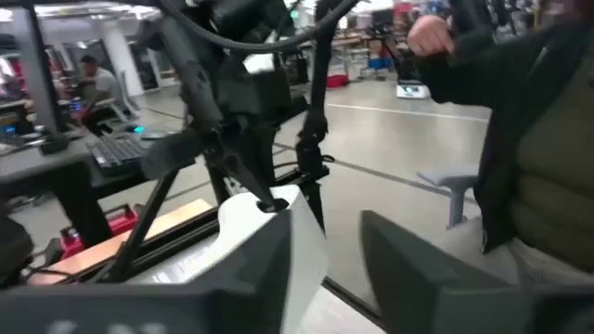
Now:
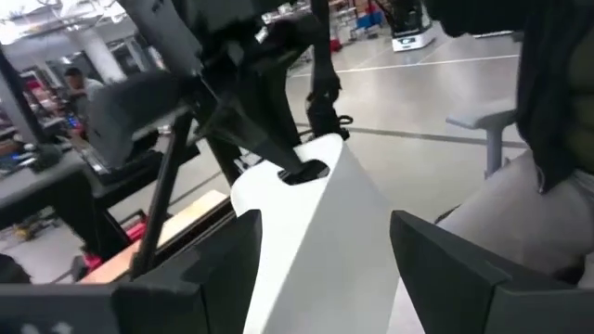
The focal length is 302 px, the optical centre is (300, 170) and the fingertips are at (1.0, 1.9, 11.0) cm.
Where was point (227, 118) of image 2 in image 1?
[230, 160]
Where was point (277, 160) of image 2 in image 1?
[257, 194]
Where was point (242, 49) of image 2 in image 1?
[248, 122]
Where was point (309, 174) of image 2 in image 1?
[277, 208]
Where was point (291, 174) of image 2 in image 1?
[265, 205]
